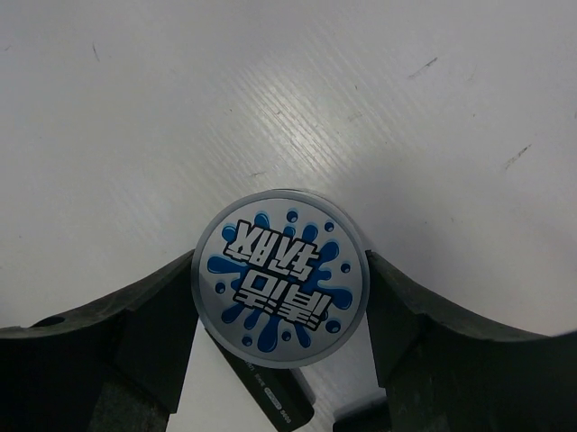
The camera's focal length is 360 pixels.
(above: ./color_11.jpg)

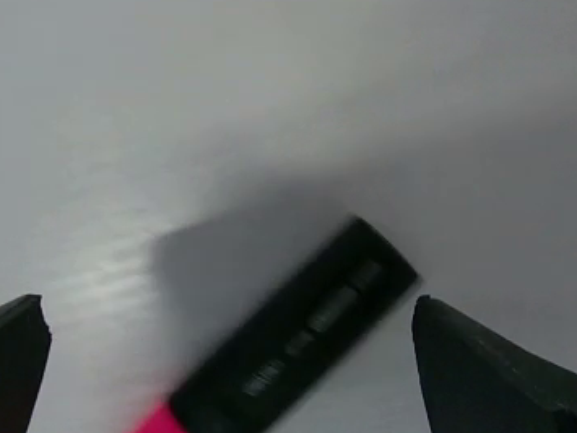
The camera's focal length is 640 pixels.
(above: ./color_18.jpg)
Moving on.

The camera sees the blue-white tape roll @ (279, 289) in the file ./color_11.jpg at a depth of 5 inches.
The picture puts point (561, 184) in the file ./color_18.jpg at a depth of 6 inches.
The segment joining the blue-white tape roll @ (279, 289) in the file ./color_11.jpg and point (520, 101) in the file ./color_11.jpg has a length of 6 inches.
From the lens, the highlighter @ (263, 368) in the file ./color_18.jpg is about 7 inches away.
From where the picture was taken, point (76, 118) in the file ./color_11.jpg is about 8 inches away.
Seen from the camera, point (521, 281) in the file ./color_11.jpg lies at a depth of 7 inches.
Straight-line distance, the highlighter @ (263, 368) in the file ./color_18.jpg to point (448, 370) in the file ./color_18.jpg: 2 inches.
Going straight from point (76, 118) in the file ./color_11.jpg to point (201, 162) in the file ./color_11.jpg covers 3 inches.
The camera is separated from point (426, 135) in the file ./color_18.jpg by 7 inches.
